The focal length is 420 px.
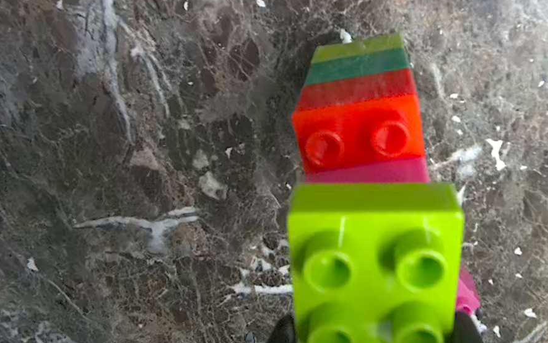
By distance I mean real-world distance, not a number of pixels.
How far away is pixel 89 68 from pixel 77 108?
0.073ft

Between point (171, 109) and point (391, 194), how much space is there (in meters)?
0.165

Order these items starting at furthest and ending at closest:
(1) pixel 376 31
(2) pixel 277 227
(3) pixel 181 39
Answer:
(2) pixel 277 227 > (3) pixel 181 39 > (1) pixel 376 31

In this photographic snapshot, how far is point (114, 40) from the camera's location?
0.686 feet

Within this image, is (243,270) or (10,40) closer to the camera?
(10,40)

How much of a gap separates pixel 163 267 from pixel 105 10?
13.9cm

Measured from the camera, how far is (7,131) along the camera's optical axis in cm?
24.6

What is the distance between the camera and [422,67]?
0.183m

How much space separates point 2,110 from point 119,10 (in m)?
0.083

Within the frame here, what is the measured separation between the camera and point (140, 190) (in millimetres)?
249

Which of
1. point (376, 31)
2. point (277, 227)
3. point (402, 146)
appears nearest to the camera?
point (402, 146)

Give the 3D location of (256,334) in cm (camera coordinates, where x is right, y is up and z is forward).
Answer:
(-0.7, -9.2, 28.7)

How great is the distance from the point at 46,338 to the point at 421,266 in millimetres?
304

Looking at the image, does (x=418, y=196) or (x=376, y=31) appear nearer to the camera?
(x=418, y=196)

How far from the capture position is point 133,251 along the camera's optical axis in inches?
10.66

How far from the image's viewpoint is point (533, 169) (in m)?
0.197

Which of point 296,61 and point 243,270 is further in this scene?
point 243,270

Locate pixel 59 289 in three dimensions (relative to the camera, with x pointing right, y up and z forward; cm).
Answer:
(-12.2, -6.2, 29.6)

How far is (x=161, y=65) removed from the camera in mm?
211

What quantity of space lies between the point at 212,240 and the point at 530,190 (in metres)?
0.178

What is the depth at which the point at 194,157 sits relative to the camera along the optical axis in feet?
0.763

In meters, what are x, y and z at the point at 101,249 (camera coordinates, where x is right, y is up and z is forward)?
(-0.093, -0.038, 0.275)

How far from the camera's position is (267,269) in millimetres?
261
